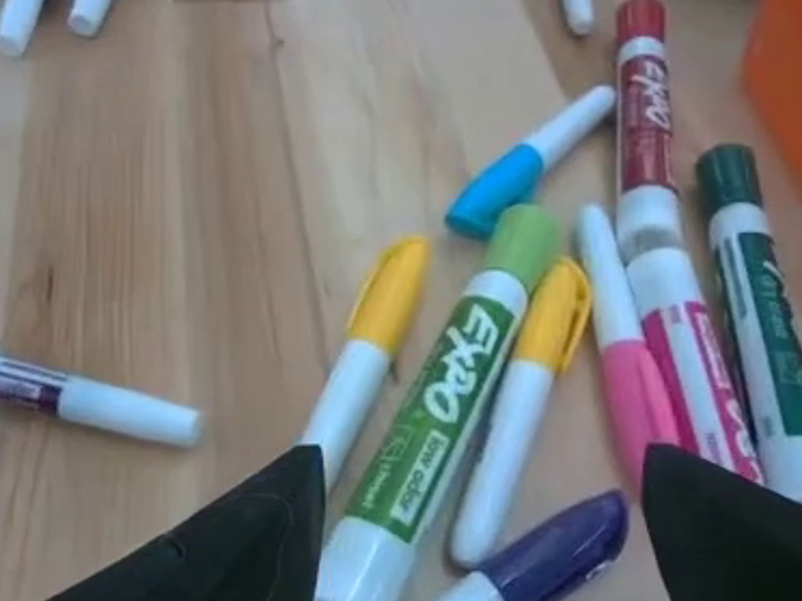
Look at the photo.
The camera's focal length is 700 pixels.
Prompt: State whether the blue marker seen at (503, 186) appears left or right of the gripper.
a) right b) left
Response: a

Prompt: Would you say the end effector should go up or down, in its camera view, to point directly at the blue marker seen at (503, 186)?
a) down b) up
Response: b

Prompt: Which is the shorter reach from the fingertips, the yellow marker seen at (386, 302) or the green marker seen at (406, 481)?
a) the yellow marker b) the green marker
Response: b

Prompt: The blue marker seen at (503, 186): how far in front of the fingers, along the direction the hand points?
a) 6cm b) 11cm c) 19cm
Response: b

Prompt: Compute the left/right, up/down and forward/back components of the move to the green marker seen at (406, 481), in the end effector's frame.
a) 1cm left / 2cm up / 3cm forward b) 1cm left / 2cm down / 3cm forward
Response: b

